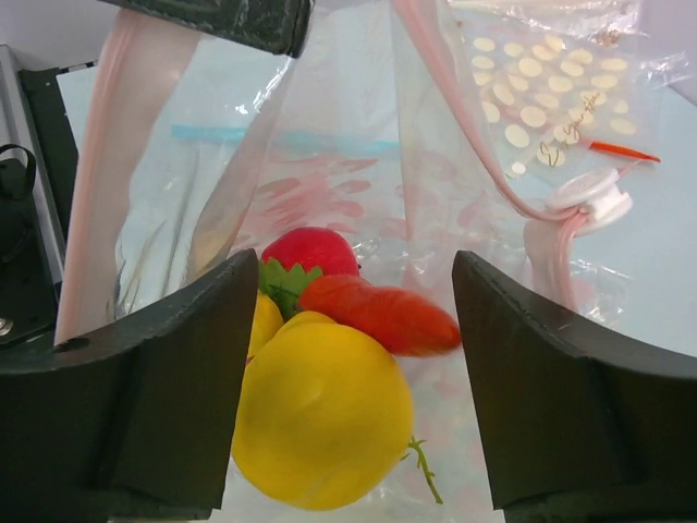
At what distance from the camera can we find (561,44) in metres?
0.648

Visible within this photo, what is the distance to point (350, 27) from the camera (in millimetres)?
655

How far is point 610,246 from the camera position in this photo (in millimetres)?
473

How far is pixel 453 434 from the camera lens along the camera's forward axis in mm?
333

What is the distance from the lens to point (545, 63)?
64.6 cm

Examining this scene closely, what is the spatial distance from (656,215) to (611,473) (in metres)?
0.566

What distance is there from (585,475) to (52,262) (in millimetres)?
436

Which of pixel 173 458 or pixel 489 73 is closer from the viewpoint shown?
pixel 173 458

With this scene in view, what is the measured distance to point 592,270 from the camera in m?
0.449

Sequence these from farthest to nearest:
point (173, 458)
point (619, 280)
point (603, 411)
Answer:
point (619, 280), point (173, 458), point (603, 411)

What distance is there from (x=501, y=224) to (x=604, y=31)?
404mm

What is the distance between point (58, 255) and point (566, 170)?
1.878 feet

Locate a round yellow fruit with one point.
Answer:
(321,418)

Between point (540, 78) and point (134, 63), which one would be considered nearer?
point (134, 63)

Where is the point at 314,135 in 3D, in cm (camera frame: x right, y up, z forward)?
(-5.2, 20.0, 62.3)

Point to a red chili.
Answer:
(376, 311)

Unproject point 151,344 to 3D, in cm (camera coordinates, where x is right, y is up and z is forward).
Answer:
(-3.6, -1.3, 7.9)

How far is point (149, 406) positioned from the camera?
8.0 centimetres

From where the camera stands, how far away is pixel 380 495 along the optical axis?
308mm
